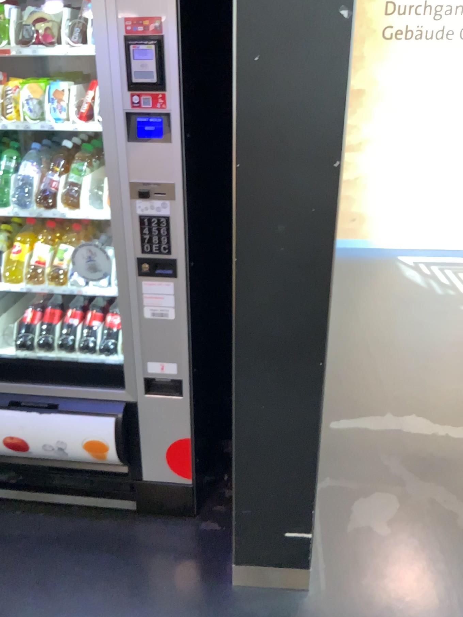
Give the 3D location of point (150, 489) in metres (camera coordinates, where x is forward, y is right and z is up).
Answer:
(2.03, -0.30, -0.67)

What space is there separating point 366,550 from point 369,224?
3.41 m

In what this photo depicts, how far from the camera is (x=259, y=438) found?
1546 mm

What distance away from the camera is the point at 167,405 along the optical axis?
185cm

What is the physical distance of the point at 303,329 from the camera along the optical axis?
1.40m

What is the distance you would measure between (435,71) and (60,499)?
4.06 metres

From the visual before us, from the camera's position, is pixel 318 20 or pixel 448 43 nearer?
pixel 318 20

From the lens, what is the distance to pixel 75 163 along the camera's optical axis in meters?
1.81

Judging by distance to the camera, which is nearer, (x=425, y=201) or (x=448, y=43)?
(x=448, y=43)

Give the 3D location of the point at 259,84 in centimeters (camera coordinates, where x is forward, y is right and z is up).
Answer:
(115, 6, 48)

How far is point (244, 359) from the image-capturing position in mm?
1435

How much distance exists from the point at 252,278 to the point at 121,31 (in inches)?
28.4

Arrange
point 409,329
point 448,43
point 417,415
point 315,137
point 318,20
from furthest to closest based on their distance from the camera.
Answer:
point 448,43 > point 409,329 > point 417,415 > point 315,137 > point 318,20

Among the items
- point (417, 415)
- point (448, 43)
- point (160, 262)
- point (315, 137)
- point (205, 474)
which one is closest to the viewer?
point (315, 137)

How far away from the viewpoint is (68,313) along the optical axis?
2024 millimetres

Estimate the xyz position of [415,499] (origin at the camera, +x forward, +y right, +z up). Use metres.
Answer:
(2.13, 0.71, -0.74)

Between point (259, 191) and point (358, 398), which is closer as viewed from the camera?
point (259, 191)

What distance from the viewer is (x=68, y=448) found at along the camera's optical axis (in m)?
1.92

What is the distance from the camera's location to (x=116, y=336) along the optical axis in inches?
77.3

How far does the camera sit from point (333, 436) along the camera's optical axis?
2.47m

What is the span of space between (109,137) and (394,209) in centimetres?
373

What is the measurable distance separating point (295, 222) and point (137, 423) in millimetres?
957

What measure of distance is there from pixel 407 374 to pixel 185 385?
1.54m
